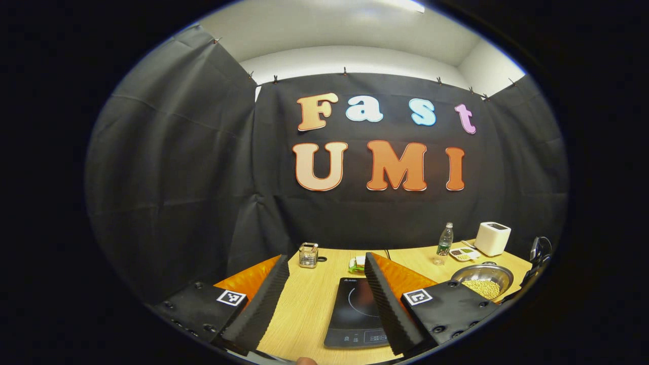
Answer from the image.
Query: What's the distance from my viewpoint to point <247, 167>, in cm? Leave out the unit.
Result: 100.9
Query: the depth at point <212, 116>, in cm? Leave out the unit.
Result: 68.0
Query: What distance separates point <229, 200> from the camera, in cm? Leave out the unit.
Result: 79.7
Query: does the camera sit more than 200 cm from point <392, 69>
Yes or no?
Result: No
